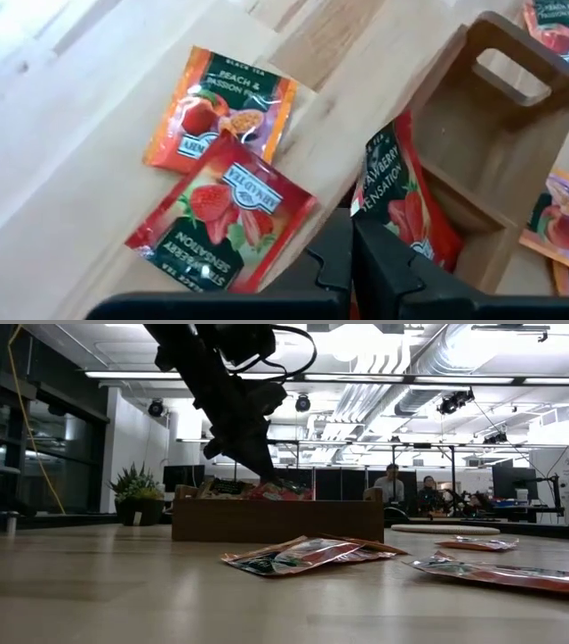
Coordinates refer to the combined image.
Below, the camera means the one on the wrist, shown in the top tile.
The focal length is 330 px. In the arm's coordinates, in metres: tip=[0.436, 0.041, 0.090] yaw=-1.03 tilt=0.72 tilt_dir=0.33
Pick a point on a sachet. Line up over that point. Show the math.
Sachet: pixel (399, 203)
Going straight down, the gripper lands at: (319, 252)
Error right in the picture ≈ 0.023 m
Error up in the picture ≈ 0.013 m
Picture right, in the arm's axes = (cos(yaw), sin(yaw)) = (cos(-1.03), sin(-1.03)) = (0.515, -0.857)
Picture up, in the arm's axes = (-sin(yaw), cos(yaw)) = (0.857, 0.515)
Move = error right · picture right + error up · picture up = 0.023 · (0.515, -0.857) + 0.013 · (0.857, 0.515) = (0.023, -0.013) m
New position = tip + move = (0.436, 0.041) + (0.023, -0.013) = (0.459, 0.028) m
Distance to move = √(0.023² + (-0.013)²) = 0.026 m
Lined up already (within 0.02 m)? 0.026 ≥ 0.02, so no
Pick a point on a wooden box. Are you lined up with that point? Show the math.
Wooden box: pixel (486, 187)
Going straight down, the gripper lands at: (319, 252)
Error right in the picture ≈ 0.092 m
Error up in the picture ≈ 0.035 m
Picture right, in the arm's axes = (cos(yaw), sin(yaw)) = (cos(-1.03), sin(-1.03)) = (0.515, -0.857)
Picture up, in the arm's axes = (-sin(yaw), cos(yaw)) = (0.857, 0.515)
Move = error right · picture right + error up · picture up = 0.092 · (0.515, -0.857) + 0.035 · (0.857, 0.515) = (0.077, -0.061) m
New position = tip + move = (0.436, 0.041) + (0.077, -0.061) = (0.513, -0.020) m
Distance to move = √(0.077² + (-0.061)²) = 0.098 m
Lined up (within 0.02 m)? 0.098 ≥ 0.02, so no
